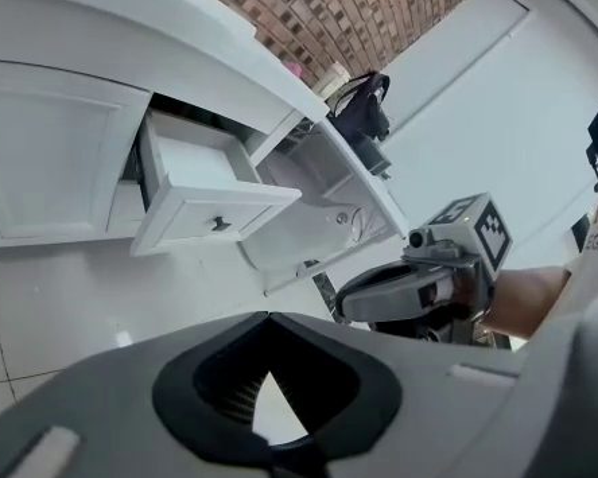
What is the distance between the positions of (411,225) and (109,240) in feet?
5.158

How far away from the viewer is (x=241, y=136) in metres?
0.516

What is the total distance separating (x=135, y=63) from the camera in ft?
0.523

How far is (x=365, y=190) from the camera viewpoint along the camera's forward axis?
67.3 cm

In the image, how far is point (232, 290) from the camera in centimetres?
96.9

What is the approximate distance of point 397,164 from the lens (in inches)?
48.04

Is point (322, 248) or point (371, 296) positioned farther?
point (322, 248)

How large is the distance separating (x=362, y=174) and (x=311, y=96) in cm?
35.3

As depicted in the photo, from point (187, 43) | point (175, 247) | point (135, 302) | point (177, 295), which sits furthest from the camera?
point (177, 295)

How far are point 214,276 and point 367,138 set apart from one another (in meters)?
0.966

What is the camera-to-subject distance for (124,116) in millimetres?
218

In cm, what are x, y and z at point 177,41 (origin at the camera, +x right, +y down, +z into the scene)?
(-15.8, -27.2, 16.7)

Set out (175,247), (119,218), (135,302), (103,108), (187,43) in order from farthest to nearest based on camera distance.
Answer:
(135,302) > (119,218) > (175,247) > (103,108) > (187,43)

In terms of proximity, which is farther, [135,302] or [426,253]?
[135,302]

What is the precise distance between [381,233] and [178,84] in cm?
79.4

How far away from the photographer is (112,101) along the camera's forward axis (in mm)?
183

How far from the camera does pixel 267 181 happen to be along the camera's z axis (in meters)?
0.990

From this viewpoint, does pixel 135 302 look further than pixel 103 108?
Yes

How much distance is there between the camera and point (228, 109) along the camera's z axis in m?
0.337

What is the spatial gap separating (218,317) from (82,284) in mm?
561

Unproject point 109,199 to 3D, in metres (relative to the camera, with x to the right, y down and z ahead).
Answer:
(-0.447, -0.082, 0.350)

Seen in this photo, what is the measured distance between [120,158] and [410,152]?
1441 millimetres

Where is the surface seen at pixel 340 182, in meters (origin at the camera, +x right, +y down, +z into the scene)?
(0.298, -0.395, 1.405)
